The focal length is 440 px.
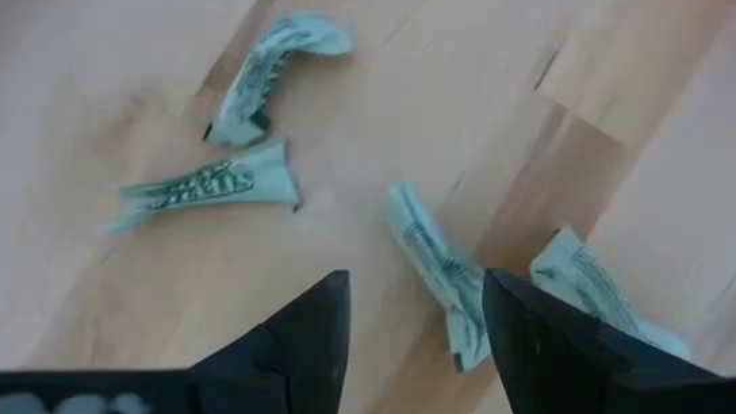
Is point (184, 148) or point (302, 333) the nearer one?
point (302, 333)

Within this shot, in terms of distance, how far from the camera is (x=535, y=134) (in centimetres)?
13.7

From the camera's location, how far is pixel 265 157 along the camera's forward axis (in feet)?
0.456

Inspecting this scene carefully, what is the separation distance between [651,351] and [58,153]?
0.573 feet

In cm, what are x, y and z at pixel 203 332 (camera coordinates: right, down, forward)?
(-5.3, 4.1, 14.3)

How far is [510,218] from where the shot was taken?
136mm

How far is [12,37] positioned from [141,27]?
45 millimetres

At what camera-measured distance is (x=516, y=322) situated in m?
0.084

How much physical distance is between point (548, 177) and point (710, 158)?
5.1 cm

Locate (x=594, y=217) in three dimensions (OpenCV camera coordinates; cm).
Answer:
(7.1, 0.3, 13.4)

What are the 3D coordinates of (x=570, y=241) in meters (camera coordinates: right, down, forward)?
(0.063, 0.011, 0.134)

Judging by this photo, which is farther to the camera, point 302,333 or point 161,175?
point 161,175

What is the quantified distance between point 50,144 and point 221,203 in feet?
0.206

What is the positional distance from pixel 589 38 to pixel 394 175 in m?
0.076

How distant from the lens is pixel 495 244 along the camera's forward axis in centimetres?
13.6

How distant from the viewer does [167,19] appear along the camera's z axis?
5.85 inches

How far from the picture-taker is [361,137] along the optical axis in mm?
141

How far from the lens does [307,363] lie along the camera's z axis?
0.214ft

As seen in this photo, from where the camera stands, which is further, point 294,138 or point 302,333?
point 294,138

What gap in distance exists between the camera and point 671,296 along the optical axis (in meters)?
0.131

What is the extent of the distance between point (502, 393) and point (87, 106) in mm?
165
